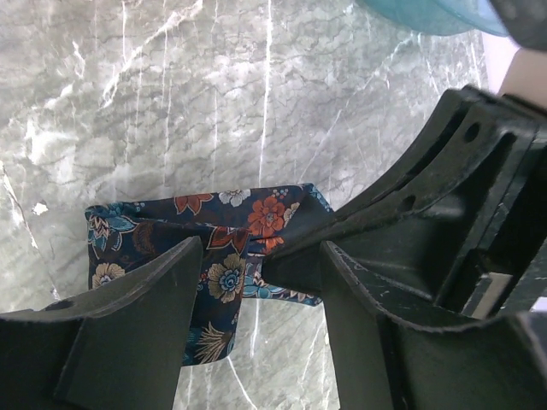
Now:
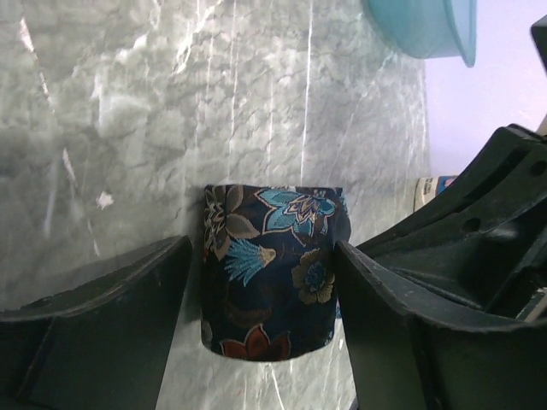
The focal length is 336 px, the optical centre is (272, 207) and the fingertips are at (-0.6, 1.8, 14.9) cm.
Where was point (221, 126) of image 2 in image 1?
[154, 143]
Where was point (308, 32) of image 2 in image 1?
[266, 42]
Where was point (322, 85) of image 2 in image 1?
[289, 89]
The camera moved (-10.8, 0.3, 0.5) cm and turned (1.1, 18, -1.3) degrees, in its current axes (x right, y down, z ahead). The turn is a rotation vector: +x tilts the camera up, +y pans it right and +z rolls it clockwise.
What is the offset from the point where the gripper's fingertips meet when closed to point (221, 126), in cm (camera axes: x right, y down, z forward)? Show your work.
Same point in image 1: (154, 143)
Lens distortion: small
With the camera's turn undone = (154, 143) rotated by (-1.1, -18, 1.3) degrees = (18, 134)
Disparity in x = 18 - 221 = -203 px
Pixels from centre = 18 - 272 = -254 px
Depth = (focal length * move right - pixels from centre * move ahead) / disparity = (336 * (-10.8) - (-254) * 0.5) / (-203) = (-3628.8 - (-127)) / (-203) = -3501.8 / (-203) = 17.3 cm
Right of the camera = (x - centre x) * depth / focal length = (221 - 272) * 17.3 / 336 = -2.6 cm
Down from the camera = (y - centre y) * depth / focal length = (126 - 207) * 17.3 / 336 = -4.2 cm
Offset = (right, down, depth) - fingertips = (-2.6, -4.2, 17.3) - (-0.6, 1.8, 14.9) = (-2.0, -6.0, 2.4) cm
Between the fingers? no
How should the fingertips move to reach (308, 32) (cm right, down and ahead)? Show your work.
Same point in image 1: (266, 42)
Lens distortion: small
With the camera's turn undone = (266, 42) rotated by (-1.1, -18, 1.3) degrees = (161, 40)
Disparity in x = 161 - 308 = -147 px
Pixels from centre = 161 - 272 = -111 px
Depth = (focal length * move right - pixels from centre * move ahead) / disparity = (336 * (-10.8) - (-111) * 0.5) / (-147) = (-3628.8 - (-55.5)) / (-147) = -3573.3 / (-147) = 24.3 cm
Right of the camera = (x - centre x) * depth / focal length = (308 - 272) * 24.3 / 336 = 2.6 cm
Down from the camera = (y - centre y) * depth / focal length = (32 - 207) * 24.3 / 336 = -12.7 cm
Offset = (right, down, depth) - fingertips = (2.6, -12.7, 24.3) - (-0.6, 1.8, 14.9) = (3.2, -14.5, 9.4) cm
Between the fingers? no
